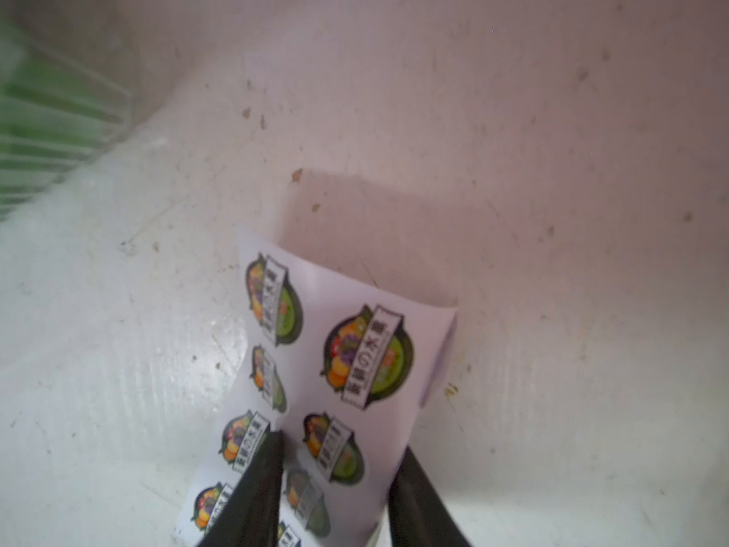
the table at (575,141) depth (from camera) = 8.6 cm
the sticker sheet at (339,332) camera distance = 7.6 cm
point (208,41) distance to camera = 7.7 cm
depth at point (499,99) = 8.4 cm
camera range to point (602,140) = 8.7 cm
depth to point (675,486) = 10.6 cm
point (387,150) depth (from camera) = 8.5 cm
distance the table at (575,141) to the sticker sheet at (339,332) = 7.8 cm
